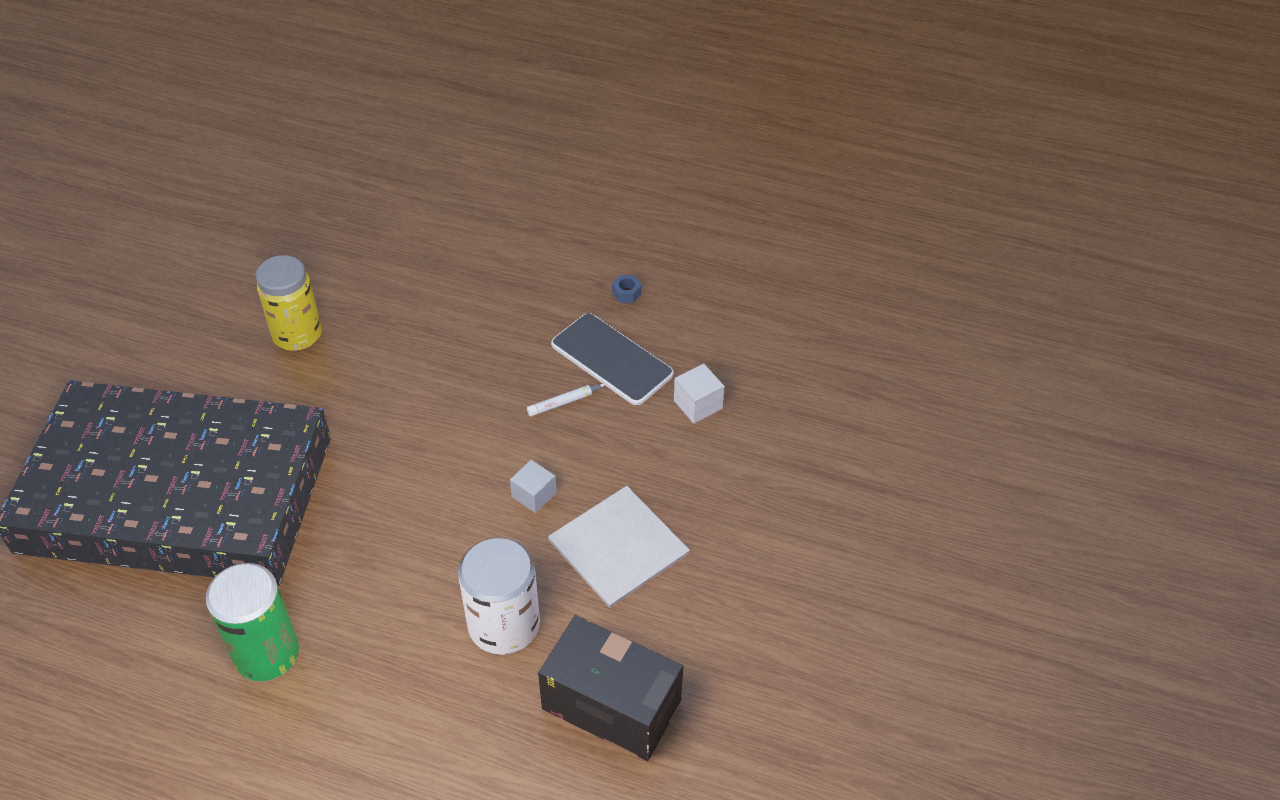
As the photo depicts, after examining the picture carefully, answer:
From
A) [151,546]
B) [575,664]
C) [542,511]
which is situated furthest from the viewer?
[542,511]

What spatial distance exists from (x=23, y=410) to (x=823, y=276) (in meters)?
0.973

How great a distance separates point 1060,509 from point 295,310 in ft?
2.939

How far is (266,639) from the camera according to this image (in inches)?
51.20

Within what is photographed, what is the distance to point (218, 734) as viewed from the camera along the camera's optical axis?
132.0 centimetres

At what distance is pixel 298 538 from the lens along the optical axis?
1465 mm

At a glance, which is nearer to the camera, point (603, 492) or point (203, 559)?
point (203, 559)

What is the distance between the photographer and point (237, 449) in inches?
57.88

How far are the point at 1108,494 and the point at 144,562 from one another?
1.045 meters

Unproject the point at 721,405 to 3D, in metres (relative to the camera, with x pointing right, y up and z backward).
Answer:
(0.095, -0.006, -1.577)

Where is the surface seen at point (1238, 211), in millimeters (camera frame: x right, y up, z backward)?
(794, 250, -1805)

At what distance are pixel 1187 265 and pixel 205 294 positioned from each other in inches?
48.96

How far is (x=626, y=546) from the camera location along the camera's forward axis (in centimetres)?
145.4

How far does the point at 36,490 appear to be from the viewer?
143.4 centimetres

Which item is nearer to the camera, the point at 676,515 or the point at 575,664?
the point at 575,664

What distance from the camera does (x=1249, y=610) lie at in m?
1.417

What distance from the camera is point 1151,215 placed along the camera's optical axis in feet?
5.901
